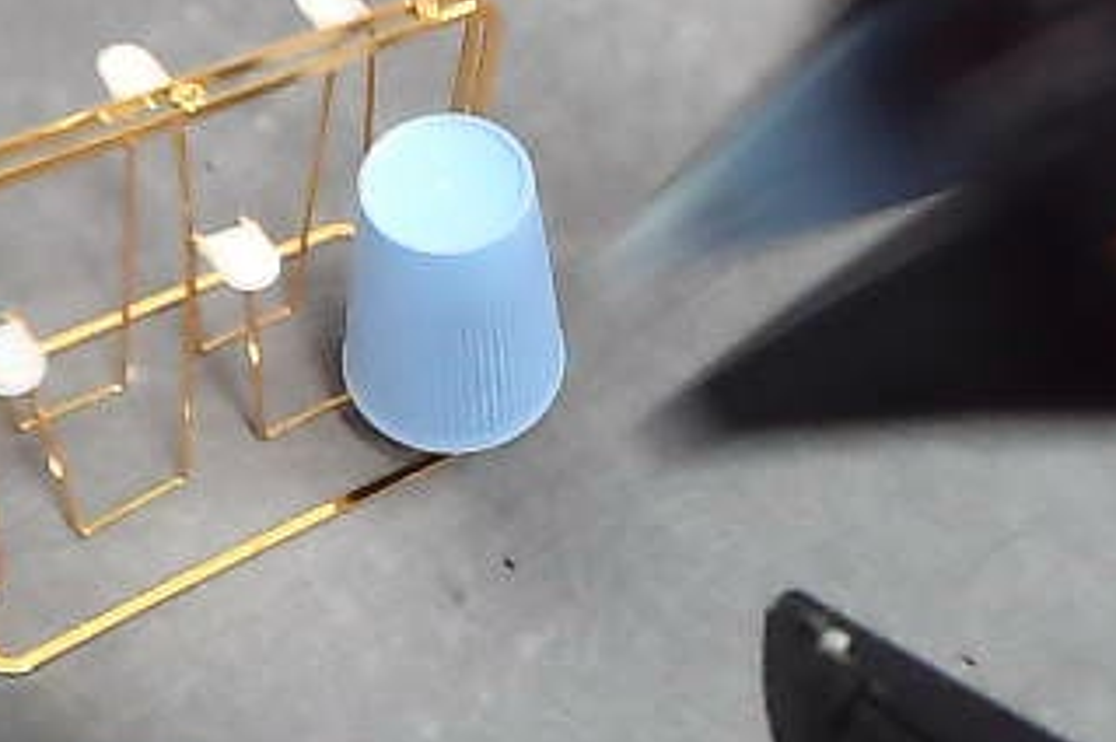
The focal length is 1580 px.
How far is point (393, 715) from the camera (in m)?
0.545
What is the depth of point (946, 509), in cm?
61.2
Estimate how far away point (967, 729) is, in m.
0.104
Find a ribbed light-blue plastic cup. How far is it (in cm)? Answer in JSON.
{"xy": [453, 348], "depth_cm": 52.7}
